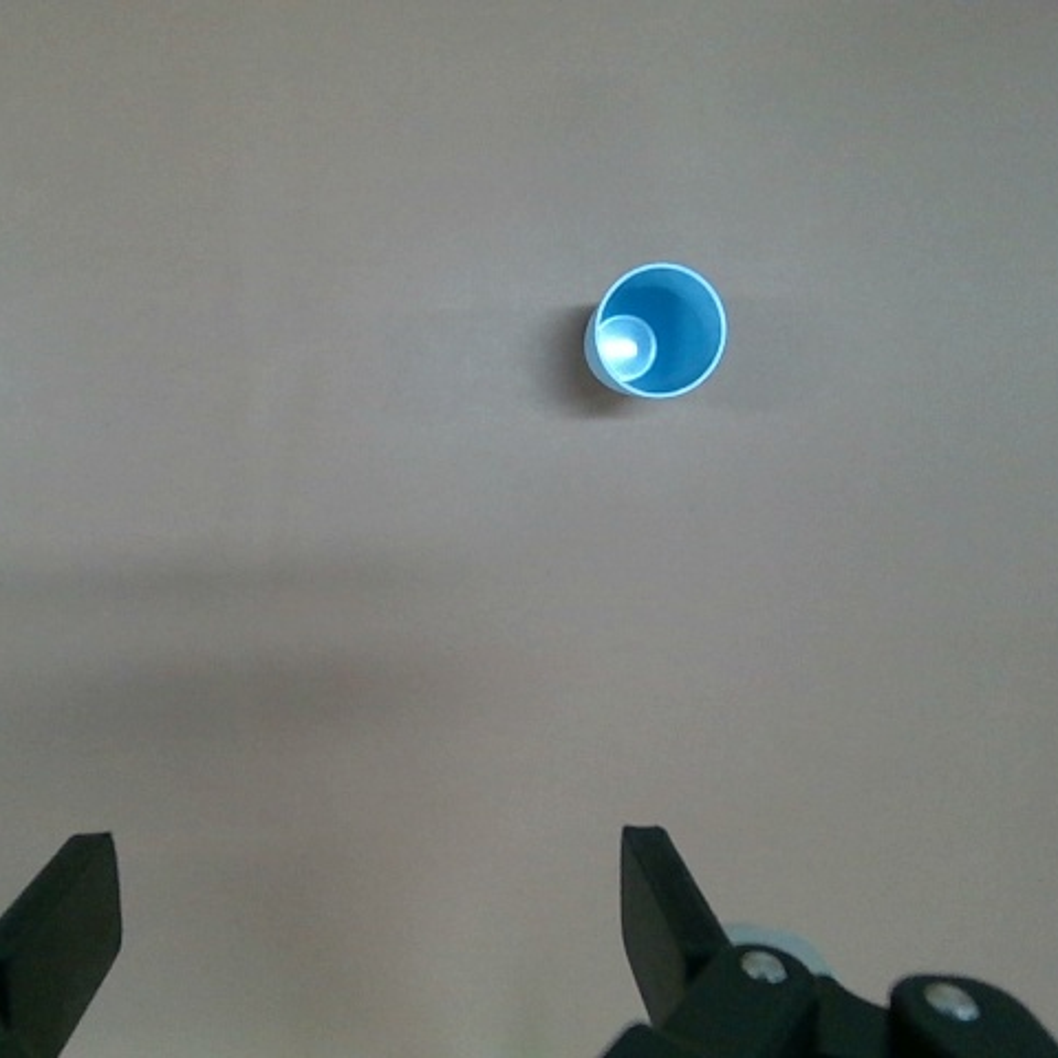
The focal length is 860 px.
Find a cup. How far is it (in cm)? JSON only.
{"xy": [657, 325], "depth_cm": 59.5}
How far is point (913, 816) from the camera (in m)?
0.65
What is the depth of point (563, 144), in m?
0.59
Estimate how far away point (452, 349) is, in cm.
61.4
